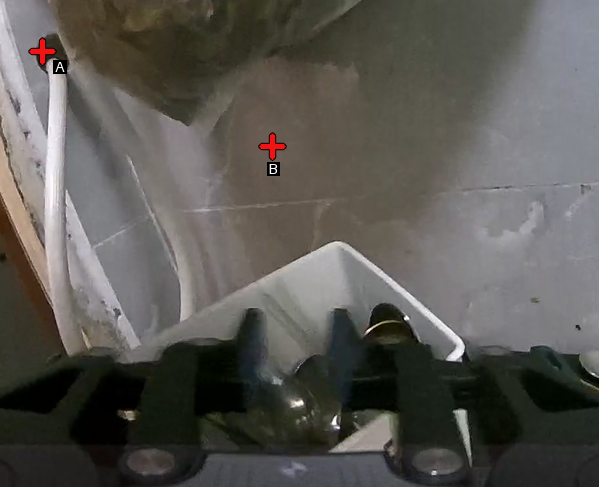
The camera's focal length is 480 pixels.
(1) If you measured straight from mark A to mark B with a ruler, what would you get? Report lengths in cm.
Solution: 29.5
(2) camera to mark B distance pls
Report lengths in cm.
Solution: 41.4
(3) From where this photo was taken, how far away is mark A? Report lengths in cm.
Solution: 45.9
